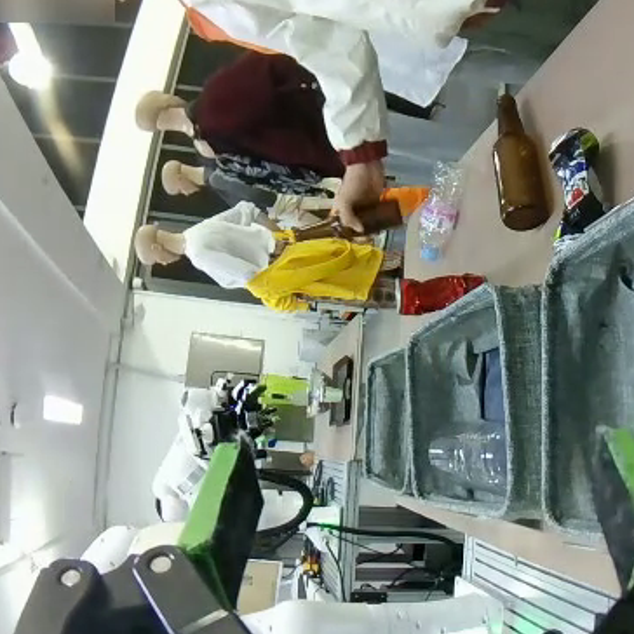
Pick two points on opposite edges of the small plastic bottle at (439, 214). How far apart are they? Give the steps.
Actual size ≈ 16.9 cm
Edges: (425, 258), (456, 165)
Apparent size = √((456 − 425)² + (258 − 165)²) = 98 px
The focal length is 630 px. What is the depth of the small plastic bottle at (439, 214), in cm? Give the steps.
Depth = focal length × actual size ÷ apparent size = 630 × 16.9 ÷ 98 = 108.6 cm
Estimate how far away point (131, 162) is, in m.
5.598
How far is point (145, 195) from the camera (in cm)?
560.3
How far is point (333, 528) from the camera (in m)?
2.153
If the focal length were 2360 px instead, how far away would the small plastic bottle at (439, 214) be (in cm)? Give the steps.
Depth = focal length × actual size ÷ apparent size = 2360 × 16.9 ÷ 98 = 407.0 cm
